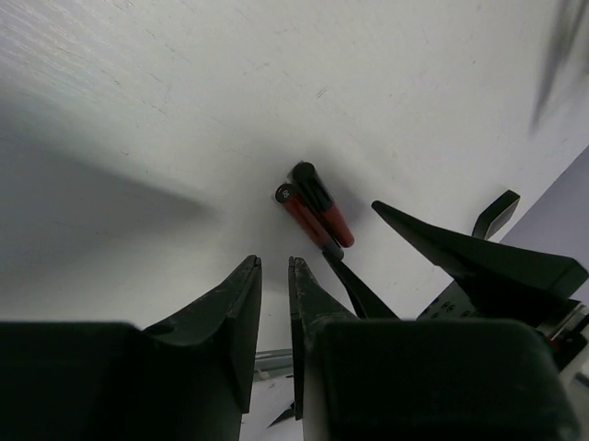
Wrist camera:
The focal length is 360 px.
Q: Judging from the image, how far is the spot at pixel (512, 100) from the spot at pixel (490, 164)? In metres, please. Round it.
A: about 0.09 metres
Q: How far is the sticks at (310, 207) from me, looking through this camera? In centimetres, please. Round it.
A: about 23 centimetres
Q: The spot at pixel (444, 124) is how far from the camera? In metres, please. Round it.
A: about 0.28 metres
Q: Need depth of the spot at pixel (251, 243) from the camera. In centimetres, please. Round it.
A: about 23 centimetres
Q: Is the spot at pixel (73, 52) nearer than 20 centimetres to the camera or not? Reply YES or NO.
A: YES
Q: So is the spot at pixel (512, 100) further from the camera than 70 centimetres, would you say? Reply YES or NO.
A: NO
